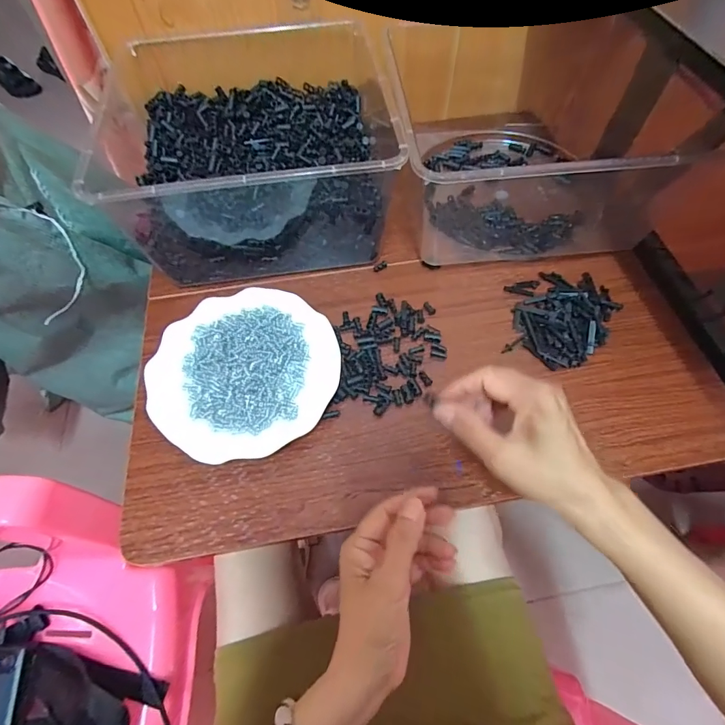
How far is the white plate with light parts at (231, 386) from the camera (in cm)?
41.4
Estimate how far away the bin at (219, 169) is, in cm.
49.6
